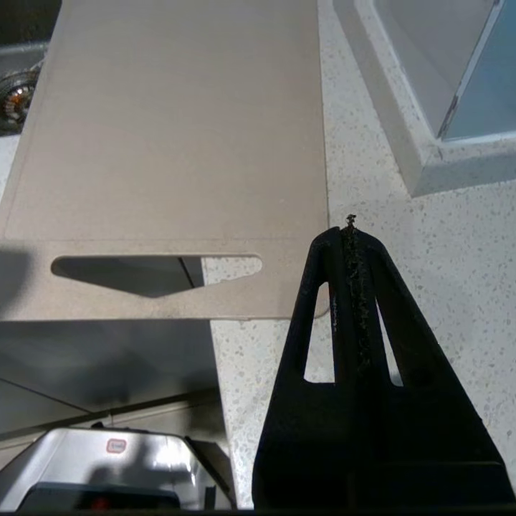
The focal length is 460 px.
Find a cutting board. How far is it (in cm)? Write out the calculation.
Pixel: (171, 158)
Opposite edges: (15, 160), (324, 160)
Size in pixels = 324 - 15 = 309 px
Actual size ≈ 24.7 cm
Depth = focal length · actual size / size in pixels = 460 · 24.7 / 309 = 36.8 cm
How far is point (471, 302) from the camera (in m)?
0.33
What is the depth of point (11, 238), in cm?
33.9
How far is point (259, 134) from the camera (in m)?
0.38
